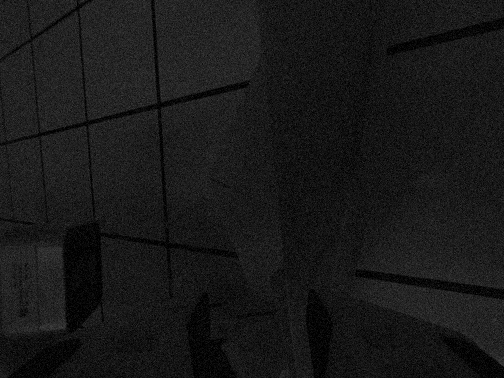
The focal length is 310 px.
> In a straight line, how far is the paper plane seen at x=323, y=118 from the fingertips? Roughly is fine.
The paper plane seen at x=323, y=118 sits 3 in from the gripper's fingertips.
